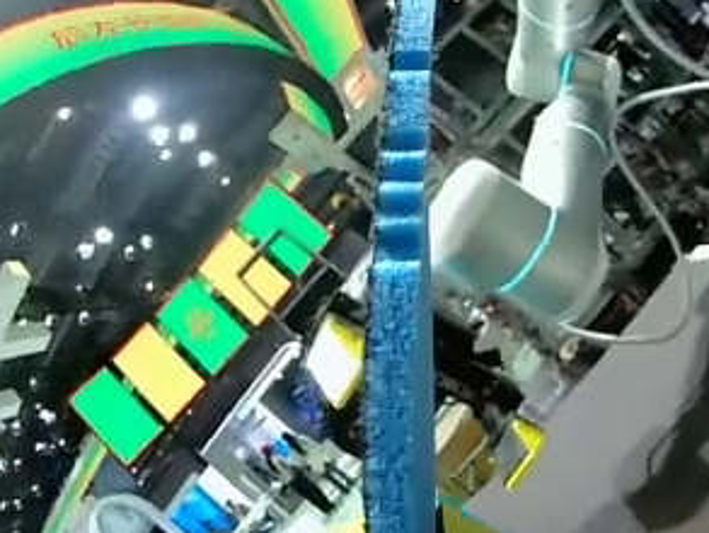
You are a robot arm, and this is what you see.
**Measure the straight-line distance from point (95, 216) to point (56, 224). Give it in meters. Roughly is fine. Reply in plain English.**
0.5 meters

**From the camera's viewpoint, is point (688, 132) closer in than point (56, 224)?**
yep

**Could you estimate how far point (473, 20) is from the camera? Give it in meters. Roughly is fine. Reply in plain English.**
2.3 meters from the camera.

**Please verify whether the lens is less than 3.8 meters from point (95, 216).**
nope

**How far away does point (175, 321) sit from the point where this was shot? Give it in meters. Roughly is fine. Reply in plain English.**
Maybe 6.4 meters.

